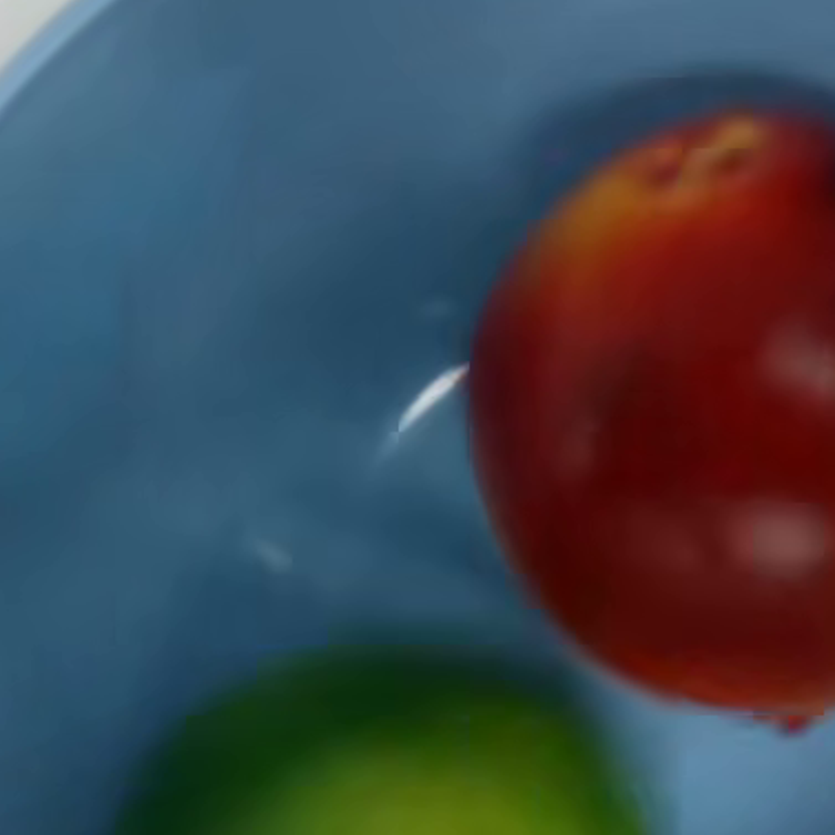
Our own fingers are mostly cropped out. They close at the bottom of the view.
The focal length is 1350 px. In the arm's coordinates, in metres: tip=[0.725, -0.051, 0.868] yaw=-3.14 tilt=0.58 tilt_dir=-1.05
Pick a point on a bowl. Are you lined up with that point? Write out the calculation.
Bowl: at (129, 446)
Spot straight below the gripper: (607, 709)
Gap right in the picture: about -0.069 m
Gap up in the picture: about 0.042 m
Picture right, in the arm's axes = (cos(yaw), sin(yaw)) = (cos(-3.14), sin(-3.14)) = (-1.000, -0.002)
Picture up, in the arm's axes = (-sin(yaw), cos(yaw)) = (0.002, -1.000)
Move = gap right * picture right + gap up * picture up = -0.069 * (-1.000, -0.002) + 0.042 * (0.002, -1.000) = (0.069, -0.042) m
New position = tip + move = (0.725, -0.051) + (0.069, -0.042) = (0.794, -0.093) m
Length of the move = sqrt(0.069^2 + (-0.042)^2) = 0.081 m
Lined up (within 0.02 m)? 0.081 >= 0.02, so no
